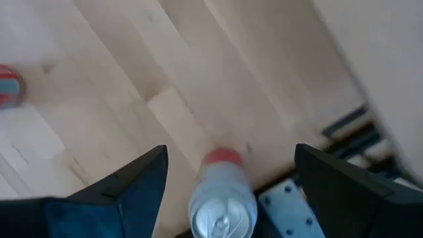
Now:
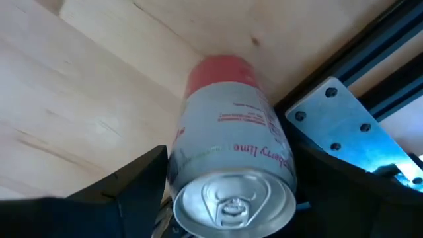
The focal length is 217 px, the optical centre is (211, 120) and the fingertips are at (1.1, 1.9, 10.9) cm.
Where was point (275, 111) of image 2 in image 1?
[254, 192]
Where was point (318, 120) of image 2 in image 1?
[278, 207]
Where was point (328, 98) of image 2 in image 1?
[286, 193]
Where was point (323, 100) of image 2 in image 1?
[282, 194]
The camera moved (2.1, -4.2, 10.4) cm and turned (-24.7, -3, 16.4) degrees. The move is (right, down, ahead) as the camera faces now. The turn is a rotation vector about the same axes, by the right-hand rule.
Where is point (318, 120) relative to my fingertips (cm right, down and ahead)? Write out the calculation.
Same point in image 1: (278, 207)
Lens distortion: small
Corrected for the turn = (278, 207) rotated by (24.7, 3, -16.4) degrees = (295, 88)
Shift in y = 88 - 120 = -32 px
Pixels from centre = 88 - 120 = -32 px
Depth = (focal length × move down - pixels from centre × move ahead) / shift = (217 × (-4.2) - (-32) × 10.4) / (-32) = (-911.4 - (-332.8)) / (-32) = -578.6 / (-32) = 18.1 cm
Right of the camera = (x - centre x) × depth / focal length = (318 - 211) × 18.1 / 217 = 8.9 cm
Down from the camera = (y - centre y) × depth / focal length = (120 - 120) × 18.1 / 217 = 0.0 cm
From the fingertips = (right, down, depth) - fingertips = (8.9, 0.0, 18.1) - (1.1, 1.9, 10.9) = (7.8, -1.9, 7.2) cm
Is that point where the fingertips would close? no
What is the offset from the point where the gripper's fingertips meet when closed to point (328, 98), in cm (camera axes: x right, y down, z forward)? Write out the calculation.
Same point in image 1: (286, 193)
Lens distortion: small
Corrected for the turn = (286, 193) rotated by (24.7, 3, -16.4) degrees = (301, 73)
Shift in x = 301 - 328 = -27 px
Pixels from centre = 301 - 211 = 90 px
Depth = (focal length × move right - pixels from centre × move ahead) / shift = (217 × 2.1 - 90 × 10.4) / (-27) = (455.7 - 936) / (-27) = -480.3 / (-27) = 17.8 cm
Right of the camera = (x - centre x) × depth / focal length = (328 - 211) × 17.8 / 217 = 9.6 cm
Down from the camera = (y - centre y) × depth / focal length = (98 - 120) × 17.8 / 217 = -1.8 cm
From the fingertips = (right, down, depth) - fingertips = (9.6, -1.8, 17.8) - (1.1, 1.9, 10.9) = (8.5, -3.7, 6.9) cm
Is that point where the fingertips would close? no
